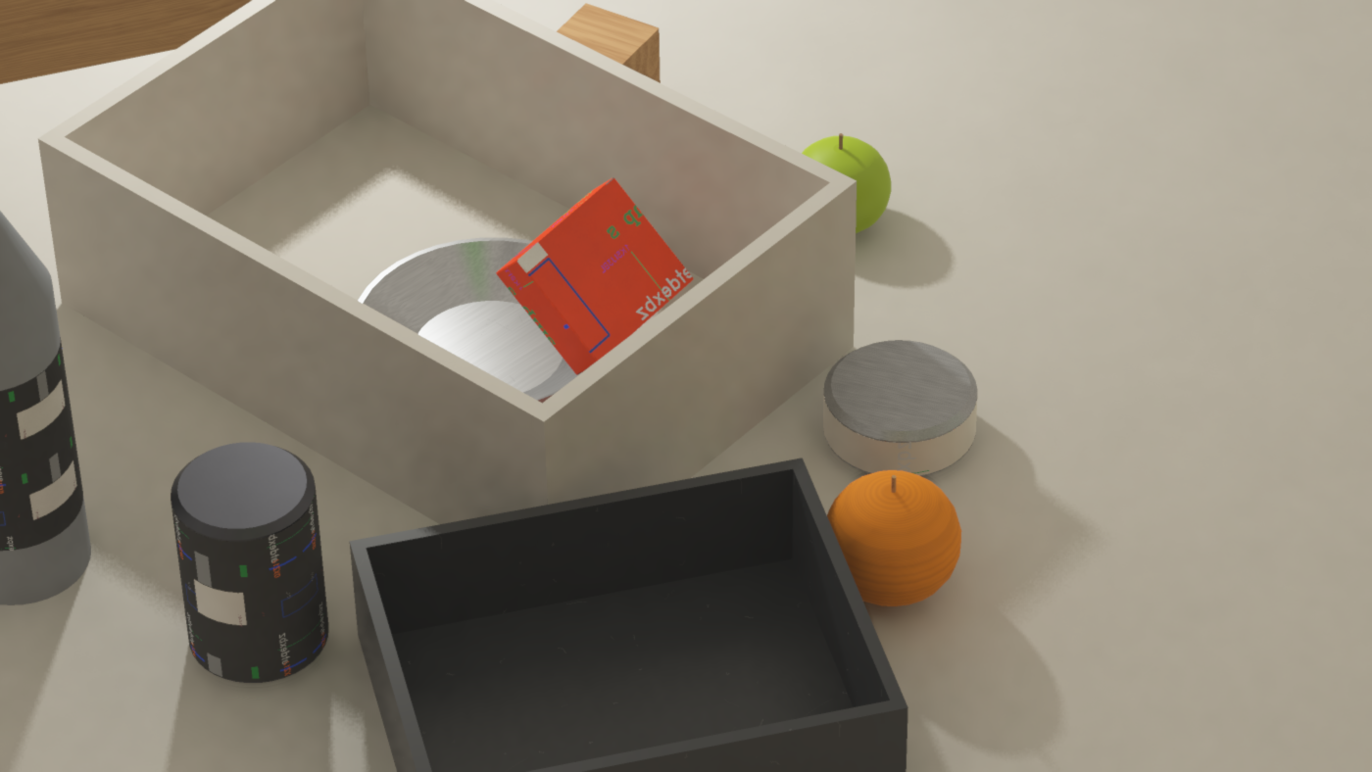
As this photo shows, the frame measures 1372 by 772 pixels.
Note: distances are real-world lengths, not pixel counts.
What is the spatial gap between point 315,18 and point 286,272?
0.277 meters

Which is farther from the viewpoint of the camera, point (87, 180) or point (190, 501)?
point (87, 180)

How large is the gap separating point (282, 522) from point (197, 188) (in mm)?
397

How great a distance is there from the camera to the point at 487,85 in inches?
96.18

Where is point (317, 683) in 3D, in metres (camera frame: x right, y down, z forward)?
(-0.193, 0.155, 2.158)

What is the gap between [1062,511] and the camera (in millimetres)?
2251

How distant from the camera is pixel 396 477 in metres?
2.254

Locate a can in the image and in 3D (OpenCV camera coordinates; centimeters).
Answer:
[250, 561], at (-22.1, 8.9, 209.7)

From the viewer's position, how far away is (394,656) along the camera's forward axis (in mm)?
2076

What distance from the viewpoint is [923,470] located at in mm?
2266

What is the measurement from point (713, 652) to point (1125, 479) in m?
0.264

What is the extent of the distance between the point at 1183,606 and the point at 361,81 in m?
0.640

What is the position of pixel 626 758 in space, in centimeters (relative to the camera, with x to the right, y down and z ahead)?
(-2.9, 18.2, 202.0)

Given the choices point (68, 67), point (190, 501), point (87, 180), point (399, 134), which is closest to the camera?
point (190, 501)

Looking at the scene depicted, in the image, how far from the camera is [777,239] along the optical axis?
2242mm

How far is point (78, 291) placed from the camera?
2377 millimetres

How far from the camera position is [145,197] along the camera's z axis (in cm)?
227.7

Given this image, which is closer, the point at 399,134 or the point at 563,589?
the point at 563,589
